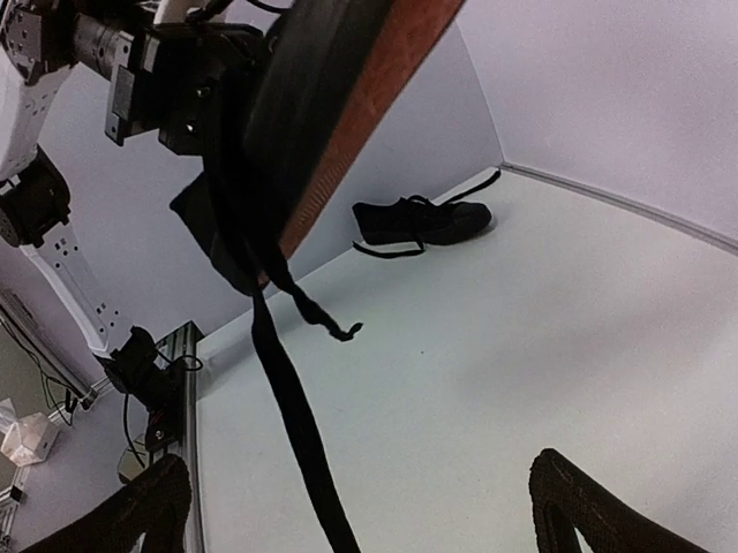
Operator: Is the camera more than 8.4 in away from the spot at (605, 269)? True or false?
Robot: true
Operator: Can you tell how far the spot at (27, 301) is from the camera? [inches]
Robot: 23.7 in
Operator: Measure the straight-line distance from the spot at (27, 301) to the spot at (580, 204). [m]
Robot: 1.030 m
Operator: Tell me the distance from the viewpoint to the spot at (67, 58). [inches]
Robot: 8.1 in
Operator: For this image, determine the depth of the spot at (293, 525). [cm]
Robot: 33.9 cm
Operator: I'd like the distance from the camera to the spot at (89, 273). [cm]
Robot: 43.8 cm
